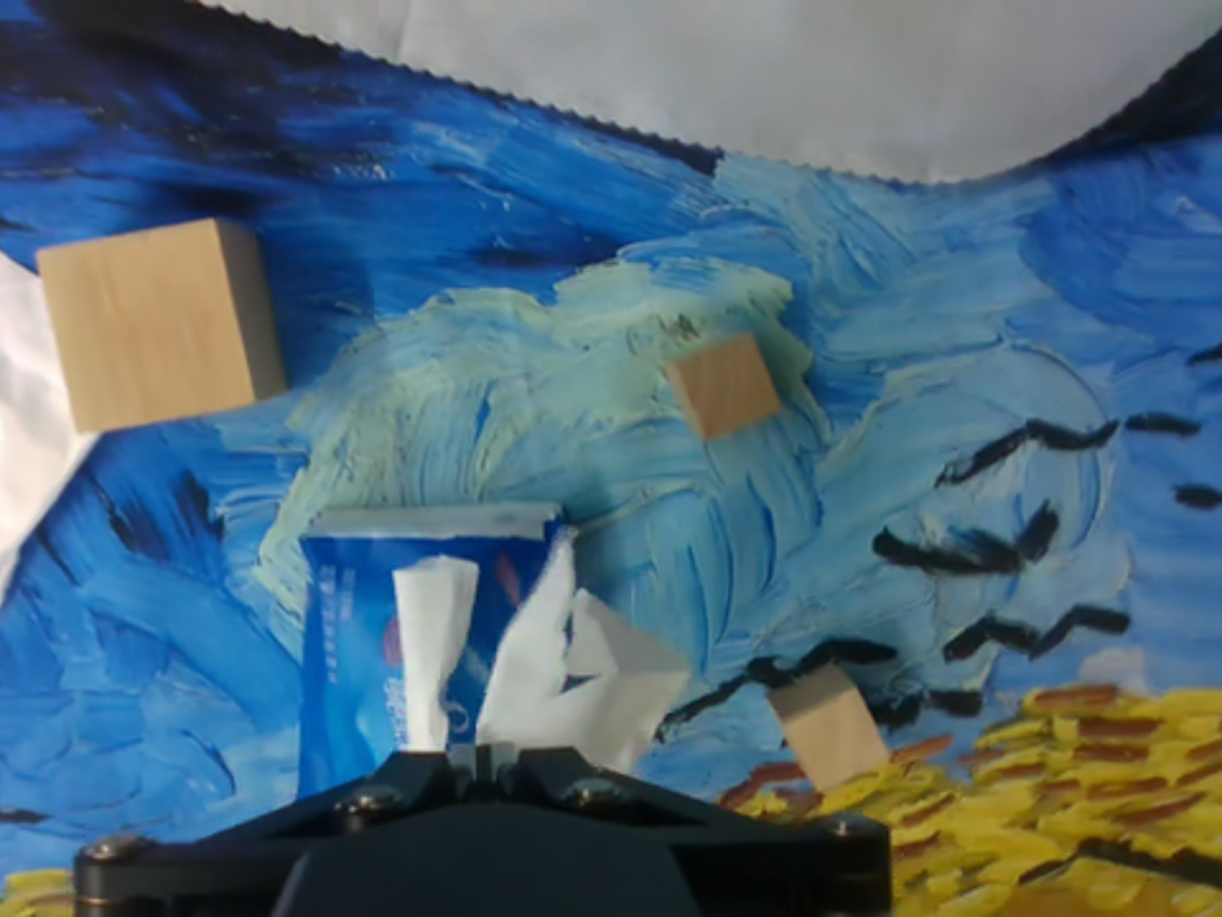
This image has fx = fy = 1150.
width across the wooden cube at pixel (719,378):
3 centimeters
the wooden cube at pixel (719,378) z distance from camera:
40 centimeters
